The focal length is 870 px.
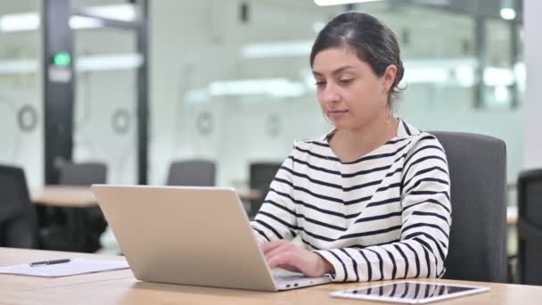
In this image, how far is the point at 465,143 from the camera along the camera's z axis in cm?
207

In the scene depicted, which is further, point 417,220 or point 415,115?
point 415,115

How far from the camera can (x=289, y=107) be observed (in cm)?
714

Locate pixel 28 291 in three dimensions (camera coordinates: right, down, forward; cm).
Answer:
(-45, 26, 162)

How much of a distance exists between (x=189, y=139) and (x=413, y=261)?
6026 millimetres

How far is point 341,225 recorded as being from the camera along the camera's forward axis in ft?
6.74

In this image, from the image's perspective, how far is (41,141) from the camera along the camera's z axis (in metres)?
7.02

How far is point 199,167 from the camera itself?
5.69 meters

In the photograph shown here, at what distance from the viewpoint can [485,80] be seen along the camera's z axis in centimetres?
586

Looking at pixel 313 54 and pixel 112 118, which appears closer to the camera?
pixel 313 54

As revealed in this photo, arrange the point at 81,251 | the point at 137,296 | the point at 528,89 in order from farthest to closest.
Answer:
the point at 81,251
the point at 528,89
the point at 137,296

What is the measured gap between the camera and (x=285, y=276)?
172cm

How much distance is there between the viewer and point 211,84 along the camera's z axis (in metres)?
7.63

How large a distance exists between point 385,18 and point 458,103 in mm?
876

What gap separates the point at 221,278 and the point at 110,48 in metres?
6.02

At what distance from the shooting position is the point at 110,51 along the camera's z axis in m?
7.39

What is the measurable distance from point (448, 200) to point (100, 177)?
179 inches

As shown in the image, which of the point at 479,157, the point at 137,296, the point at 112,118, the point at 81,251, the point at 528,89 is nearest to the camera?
the point at 137,296

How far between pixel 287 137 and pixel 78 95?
1.75 metres

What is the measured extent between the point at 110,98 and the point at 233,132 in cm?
108

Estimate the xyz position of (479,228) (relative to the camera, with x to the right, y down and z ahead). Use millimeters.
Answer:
(482, 176, 2023)

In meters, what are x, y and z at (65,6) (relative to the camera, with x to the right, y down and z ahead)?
(-1.64, -1.17, 6.99)

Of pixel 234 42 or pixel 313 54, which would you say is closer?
pixel 313 54
